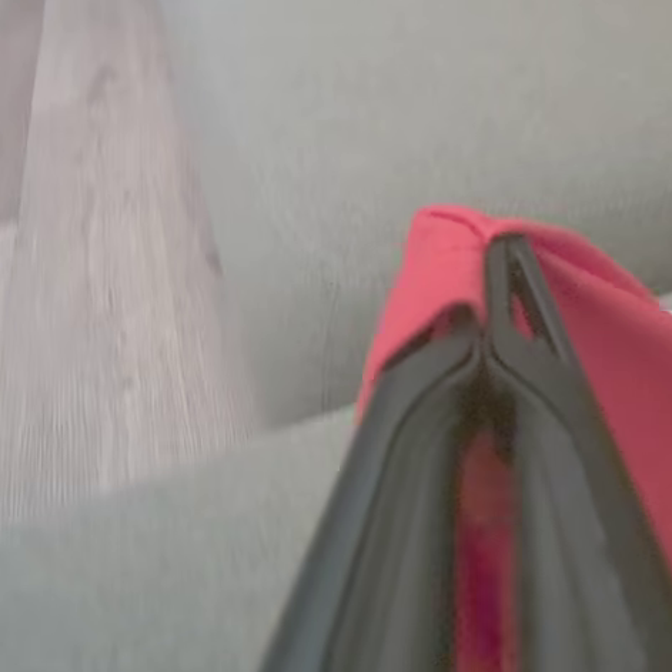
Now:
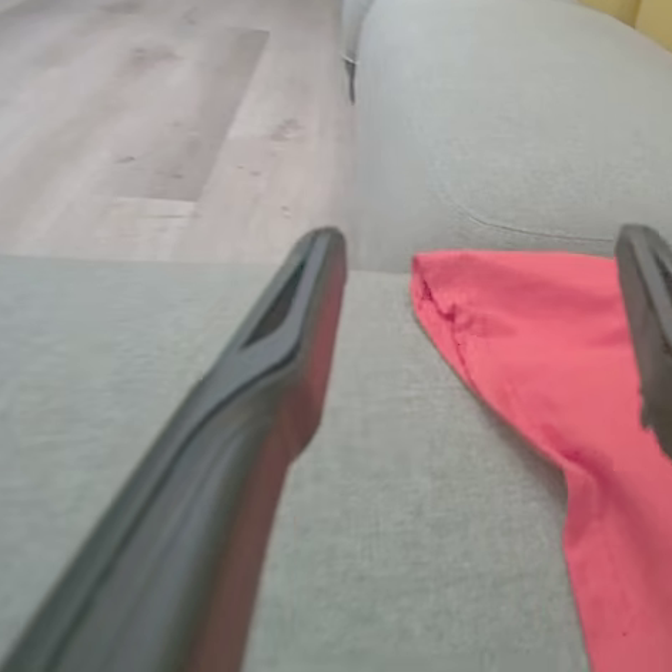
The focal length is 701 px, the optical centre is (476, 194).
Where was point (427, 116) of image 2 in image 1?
[241, 97]
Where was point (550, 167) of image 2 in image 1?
[417, 151]
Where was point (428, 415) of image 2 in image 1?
out of view
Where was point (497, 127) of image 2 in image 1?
[335, 99]
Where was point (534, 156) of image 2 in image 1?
[393, 138]
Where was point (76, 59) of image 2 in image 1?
out of view
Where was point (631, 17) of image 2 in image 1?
out of view
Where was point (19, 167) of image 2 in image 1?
out of view
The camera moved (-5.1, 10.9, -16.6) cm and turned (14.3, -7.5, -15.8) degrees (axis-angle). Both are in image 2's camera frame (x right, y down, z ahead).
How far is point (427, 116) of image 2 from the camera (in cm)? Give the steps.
In image 1: (241, 97)
Lens distortion: small
With the camera's turn undone = (241, 97) rotated by (-14.3, 7.5, 15.8) degrees = (351, 226)
Disparity in y = 226 − 116 = 110 px
Pixels from centre = 226 − 194 = 32 px
Depth = (focal length × move down − pixels from centre × move ahead) / disparity = (701 × 10.9 − 32 × (-16.6)) / 110 = (7640.9 − (-531.2)) / 110 = 8172.1 / 110 = 74.3 cm
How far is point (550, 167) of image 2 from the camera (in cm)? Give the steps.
In image 1: (417, 151)
Lens distortion: small
With the camera's turn undone = (417, 151) rotated by (-14.3, 7.5, 15.8) degrees = (498, 324)
Disparity in y = 324 − 167 = 157 px
Pixels from centre = 324 − 194 = 130 px
Depth = (focal length × move down − pixels from centre × move ahead) / disparity = (701 × 10.9 − 130 × (-16.6)) / 157 = (7640.9 − (-2158)) / 157 = 9798.9 / 157 = 62.4 cm
